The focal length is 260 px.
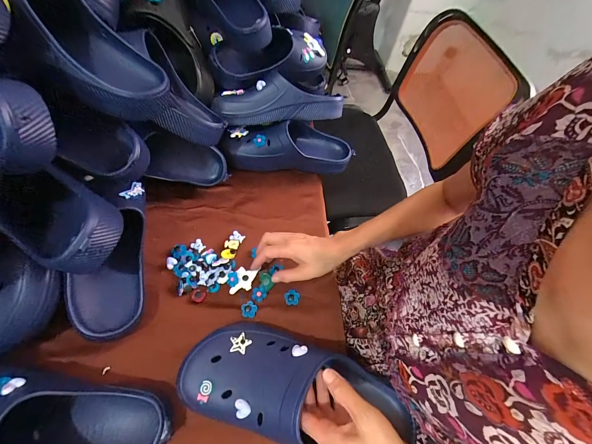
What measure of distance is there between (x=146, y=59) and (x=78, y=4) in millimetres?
80

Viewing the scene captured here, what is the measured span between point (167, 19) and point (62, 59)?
206 mm

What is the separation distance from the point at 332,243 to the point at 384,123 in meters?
1.53

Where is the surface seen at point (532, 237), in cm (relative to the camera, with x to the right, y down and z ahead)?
(17.5, 1.1, 19.5)

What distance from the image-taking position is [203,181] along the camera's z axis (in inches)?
20.55

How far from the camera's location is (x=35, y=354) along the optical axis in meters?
0.38

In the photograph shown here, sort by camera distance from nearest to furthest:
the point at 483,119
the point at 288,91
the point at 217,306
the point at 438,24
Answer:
1. the point at 217,306
2. the point at 288,91
3. the point at 438,24
4. the point at 483,119

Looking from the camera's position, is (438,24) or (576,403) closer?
(576,403)

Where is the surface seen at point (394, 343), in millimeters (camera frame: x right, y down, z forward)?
(118, 145, 315)

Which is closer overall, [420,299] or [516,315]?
[516,315]

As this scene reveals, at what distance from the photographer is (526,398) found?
18.1 cm

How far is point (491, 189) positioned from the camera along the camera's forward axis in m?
0.22

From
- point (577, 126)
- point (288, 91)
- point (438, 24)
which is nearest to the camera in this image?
point (577, 126)

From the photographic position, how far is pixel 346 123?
0.99m

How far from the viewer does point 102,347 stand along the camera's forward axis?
39.0 centimetres

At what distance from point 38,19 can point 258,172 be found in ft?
1.23

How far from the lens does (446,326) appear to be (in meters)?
0.25

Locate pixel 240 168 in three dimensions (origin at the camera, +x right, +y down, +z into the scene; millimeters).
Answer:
(-121, -116, 575)

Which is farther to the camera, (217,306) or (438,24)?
(438,24)

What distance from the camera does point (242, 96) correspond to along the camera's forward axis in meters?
0.50

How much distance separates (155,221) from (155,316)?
178mm

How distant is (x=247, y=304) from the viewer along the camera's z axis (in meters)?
0.42

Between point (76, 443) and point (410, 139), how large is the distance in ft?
5.76
